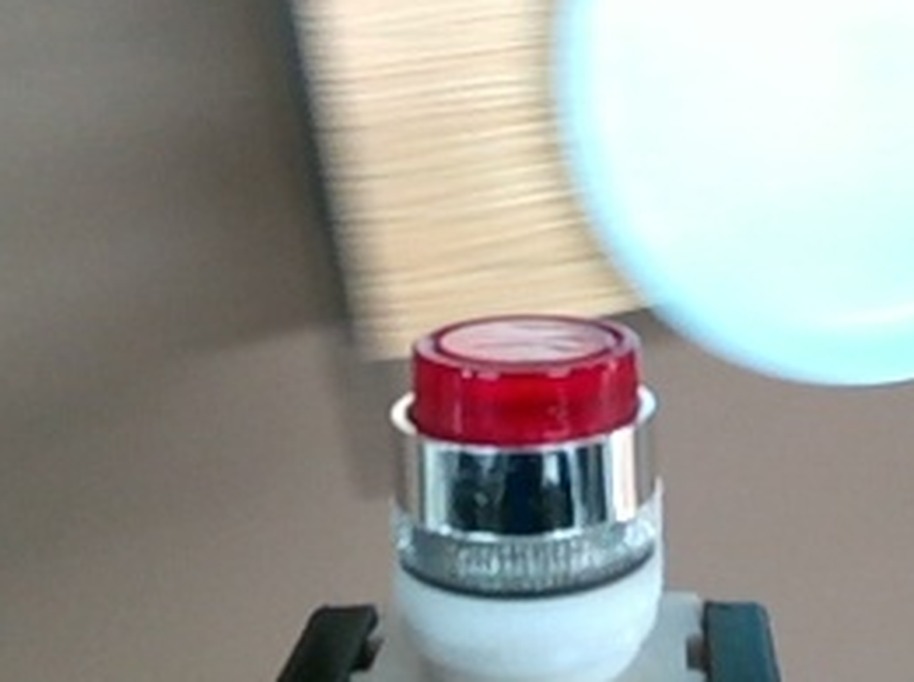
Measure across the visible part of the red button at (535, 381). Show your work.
Real span ~ 2.2 cm
Edge pixels: (414, 381), (635, 381)
Apparent span = 635 - 414 = 221 px
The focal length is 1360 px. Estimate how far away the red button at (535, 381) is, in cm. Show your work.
Depth = focal length * real span / apparent span = 1360 * 2.2 / 221 = 13.5 cm
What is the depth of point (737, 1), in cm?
37.2
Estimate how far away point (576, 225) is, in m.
0.375
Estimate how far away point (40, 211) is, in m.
0.490
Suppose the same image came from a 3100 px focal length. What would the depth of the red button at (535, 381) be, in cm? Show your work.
Depth = focal length * real span / apparent span = 3100 * 2.2 / 221 = 30.9 cm
